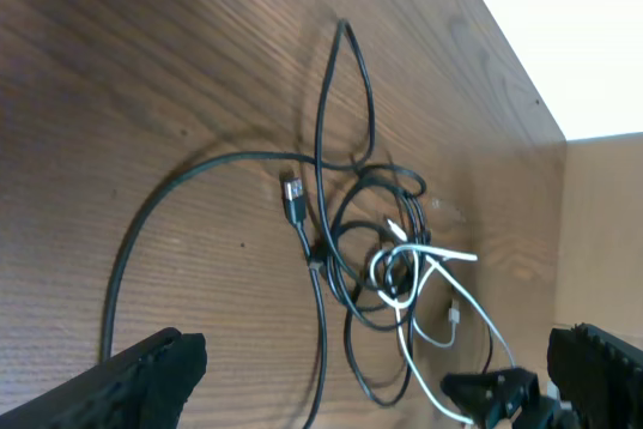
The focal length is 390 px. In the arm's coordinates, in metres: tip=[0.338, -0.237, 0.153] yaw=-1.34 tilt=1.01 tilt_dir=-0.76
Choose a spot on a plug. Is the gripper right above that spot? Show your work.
Plug: at (291, 183)
Spot straight below the gripper: (115, 283)
Gap right in the image ~ 0.103 m
Gap up in the image ~ 0.057 m
Image right, in the arm's axes = (cos(yaw), sin(yaw)) = (cos(-1.34), sin(-1.34)) = (0.229, -0.973)
Image up, in the arm's axes = (-sin(yaw), cos(yaw)) = (0.973, 0.229)
Move = gap right * image right + gap up * image up = 0.103 * (0.229, -0.973) + 0.057 * (0.973, 0.229) = (0.079, -0.087) m
Target = tip + move = (0.338, -0.237) + (0.079, -0.087) = (0.417, -0.324) m
Distance to move = sqrt(0.079**2 + (-0.087)**2) = 0.118 m
Lined up (within 0.02 m)? 0.118 >= 0.02, so no
